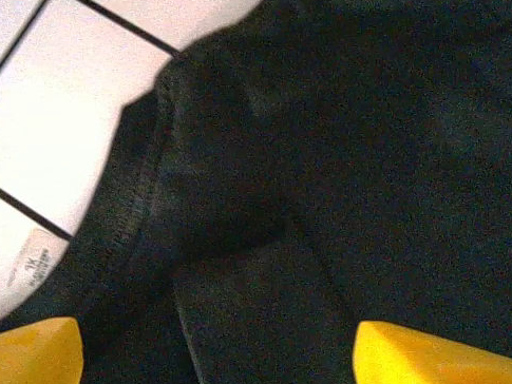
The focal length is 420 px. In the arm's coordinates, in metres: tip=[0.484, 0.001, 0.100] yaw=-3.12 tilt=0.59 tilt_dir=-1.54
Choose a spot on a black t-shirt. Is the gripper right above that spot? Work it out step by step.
Black t-shirt: pixel (372, 133)
Going straight down, the gripper lands at: (216, 294)
Gap right in the picture ≈ 0.069 m
Gap up in the picture ≈ 0.070 m
Picture right, in the arm's axes = (cos(yaw), sin(yaw)) = (cos(-3.12), sin(-3.12)) = (-1.000, -0.022)
Picture up, in the arm's axes = (-sin(yaw), cos(yaw)) = (0.022, -1.000)
Move = gap right × picture right + gap up × picture up = 0.069 × (-1.000, -0.022) + 0.070 × (0.022, -1.000) = (-0.067, -0.072) m
New position = tip + move = (0.484, 0.001) + (-0.067, -0.072) = (0.417, -0.071) m
Distance to move = √((-0.067)² + (-0.072)²) = 0.098 m
Lined up (within 0.02 m)? 0.098 ≥ 0.02, so no
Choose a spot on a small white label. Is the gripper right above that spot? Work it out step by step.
Small white label: pixel (34, 264)
Going straight down, the gripper lands at: (216, 294)
Gap right in the picture ≈ -0.084 m
Gap up in the picture ≈ 0.012 m
Picture right, in the arm's axes = (cos(yaw), sin(yaw)) = (cos(-3.12), sin(-3.12)) = (-1.000, -0.022)
Picture up, in the arm's axes = (-sin(yaw), cos(yaw)) = (0.022, -1.000)
Move = gap right × picture right + gap up × picture up = -0.084 × (-1.000, -0.022) + 0.012 × (0.022, -1.000) = (0.084, -0.010) m
New position = tip + move = (0.484, 0.001) + (0.084, -0.010) = (0.568, -0.009) m
Distance to move = √(0.084² + (-0.010)²) = 0.085 m
Lined up (within 0.02 m)? 0.085 ≥ 0.02, so no
